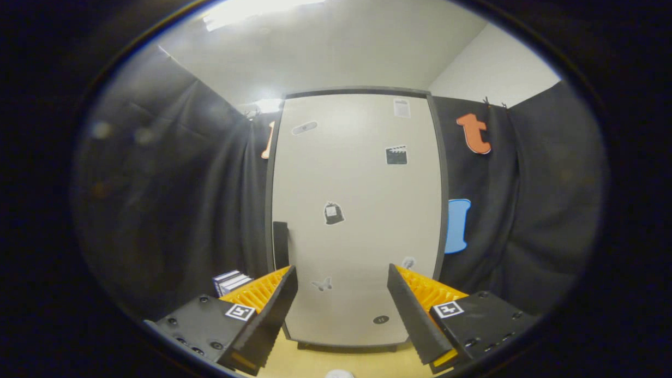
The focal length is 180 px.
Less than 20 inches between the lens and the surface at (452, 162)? no
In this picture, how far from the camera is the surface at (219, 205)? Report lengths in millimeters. 812 millimeters
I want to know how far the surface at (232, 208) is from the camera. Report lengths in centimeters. 91.7 centimeters
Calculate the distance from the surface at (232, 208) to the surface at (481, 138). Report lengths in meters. 1.468 meters
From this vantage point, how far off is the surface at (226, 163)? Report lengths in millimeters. 877 millimeters
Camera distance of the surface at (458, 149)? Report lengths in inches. 29.0 inches
